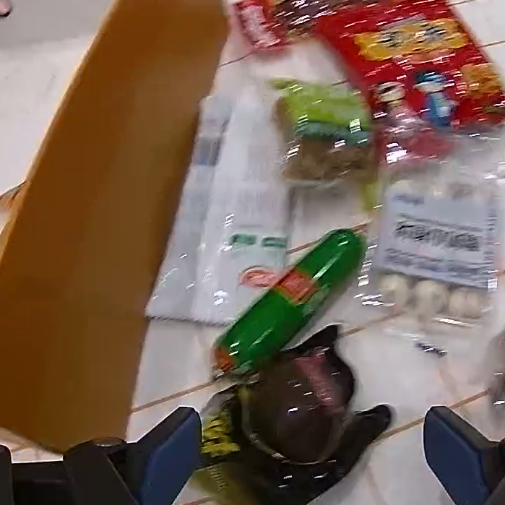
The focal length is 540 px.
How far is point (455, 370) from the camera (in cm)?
23.0
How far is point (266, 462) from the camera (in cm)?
19.4
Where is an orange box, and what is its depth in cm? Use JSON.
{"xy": [93, 270], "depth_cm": 19.1}
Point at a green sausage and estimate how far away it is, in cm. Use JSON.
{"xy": [292, 299], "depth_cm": 22.5}
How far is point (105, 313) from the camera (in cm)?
20.3
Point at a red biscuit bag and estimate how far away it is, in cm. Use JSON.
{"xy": [418, 53], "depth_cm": 28.0}
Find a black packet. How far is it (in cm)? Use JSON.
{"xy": [303, 407], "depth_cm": 19.6}
